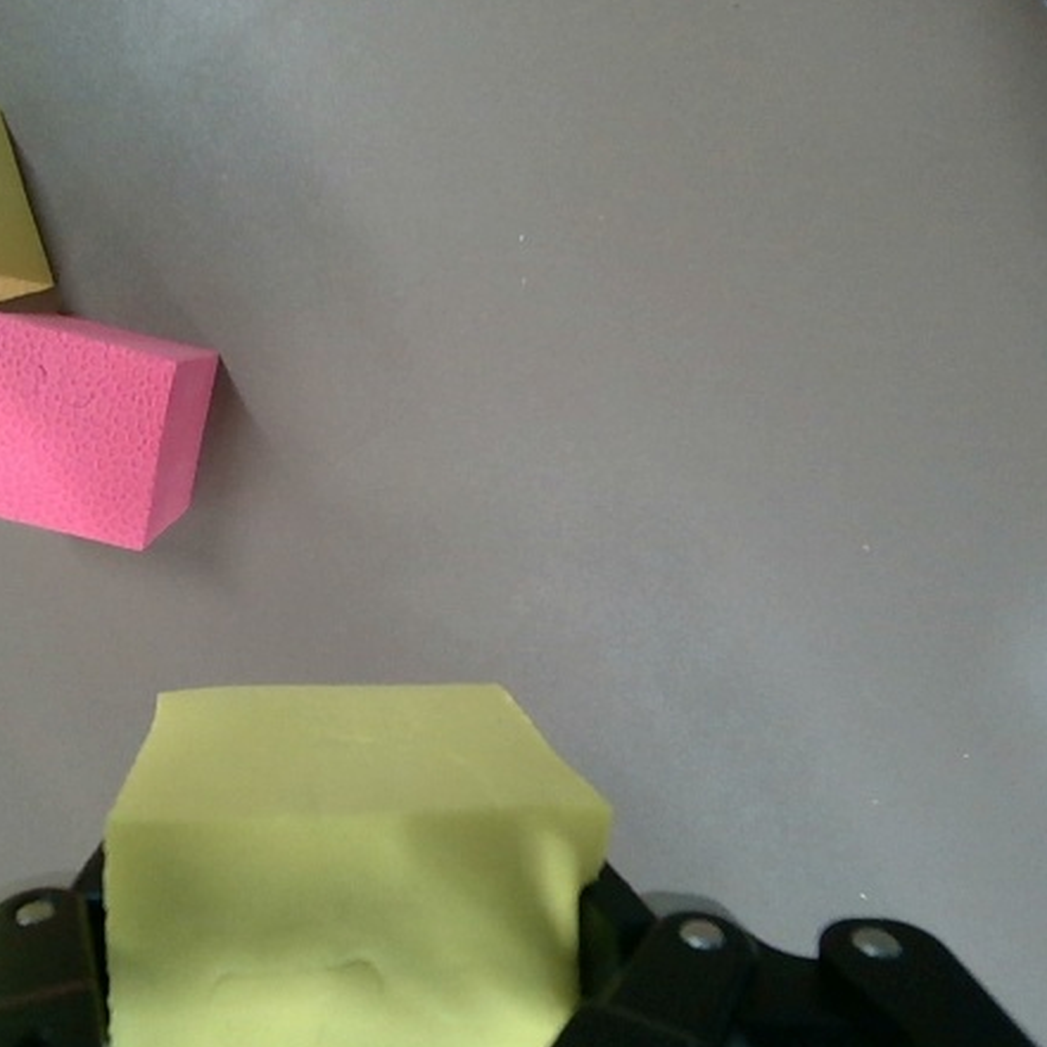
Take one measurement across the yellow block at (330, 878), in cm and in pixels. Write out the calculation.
Real size ≈ 6.1 cm
Edge pixels: (108, 878), (592, 878)
Apparent size = 592 - 108 = 484 px
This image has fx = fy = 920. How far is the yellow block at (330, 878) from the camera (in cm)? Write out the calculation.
Depth = focal length × real size / apparent size = 920 × 6.1 / 484 = 11.6 cm
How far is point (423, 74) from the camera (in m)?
0.313
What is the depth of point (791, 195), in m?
0.322
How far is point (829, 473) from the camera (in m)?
0.343
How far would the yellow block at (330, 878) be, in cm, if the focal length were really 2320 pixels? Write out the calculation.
Depth = focal length × real size / apparent size = 2320 × 6.1 / 484 = 29.2 cm
